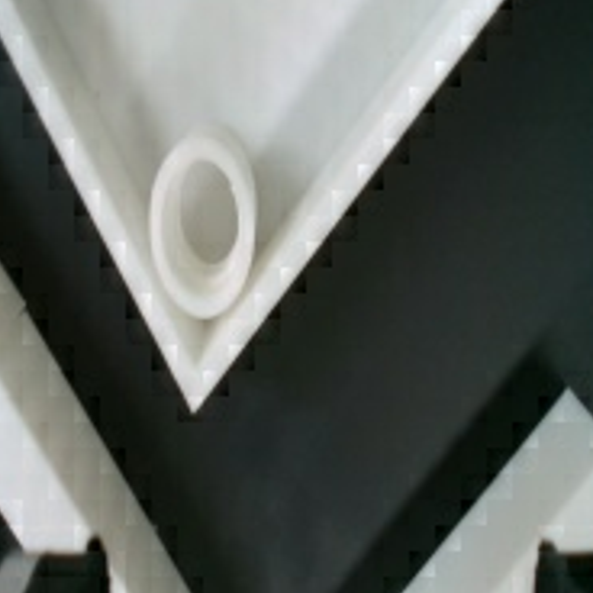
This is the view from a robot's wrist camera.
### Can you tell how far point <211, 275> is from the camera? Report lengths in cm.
Roughly 17.7 cm.

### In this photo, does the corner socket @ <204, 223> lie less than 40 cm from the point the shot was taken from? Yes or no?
yes

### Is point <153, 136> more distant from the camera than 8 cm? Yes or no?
yes

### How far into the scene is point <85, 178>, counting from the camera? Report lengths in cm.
15.7 cm.

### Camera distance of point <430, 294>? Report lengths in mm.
Looks like 197 mm.

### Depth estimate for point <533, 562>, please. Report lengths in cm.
18.6 cm.

